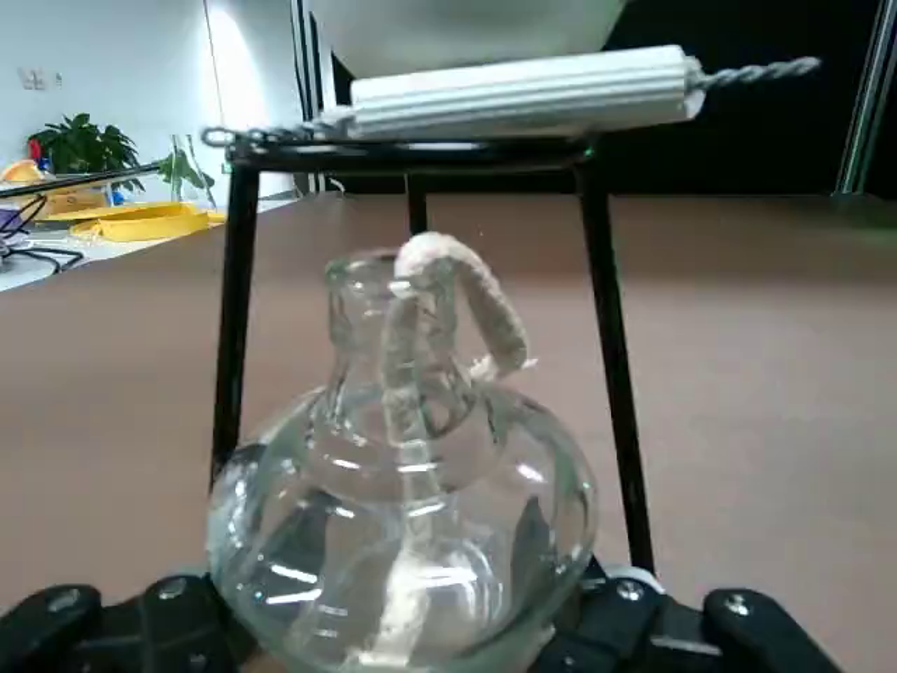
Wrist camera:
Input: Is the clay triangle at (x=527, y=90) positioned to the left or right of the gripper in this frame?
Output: Right.
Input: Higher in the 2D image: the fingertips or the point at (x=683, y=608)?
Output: The fingertips.
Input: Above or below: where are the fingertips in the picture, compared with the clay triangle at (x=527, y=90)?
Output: Below.
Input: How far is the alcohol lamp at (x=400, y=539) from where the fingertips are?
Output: Approximately 54 millimetres.
